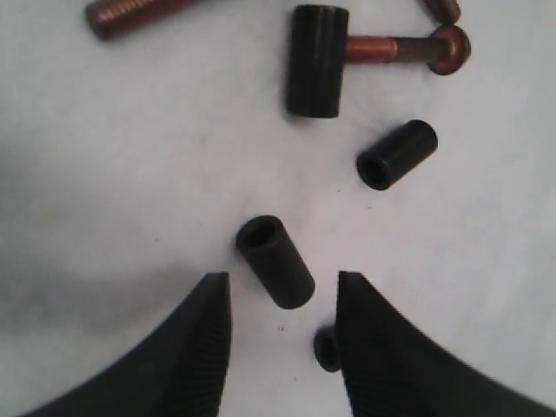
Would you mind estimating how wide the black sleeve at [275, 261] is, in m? 0.018 m.
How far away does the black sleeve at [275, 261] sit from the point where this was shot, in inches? 5.9 in.
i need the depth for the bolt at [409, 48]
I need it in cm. 17.0 cm.
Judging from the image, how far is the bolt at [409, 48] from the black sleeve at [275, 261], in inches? 3.9 in.
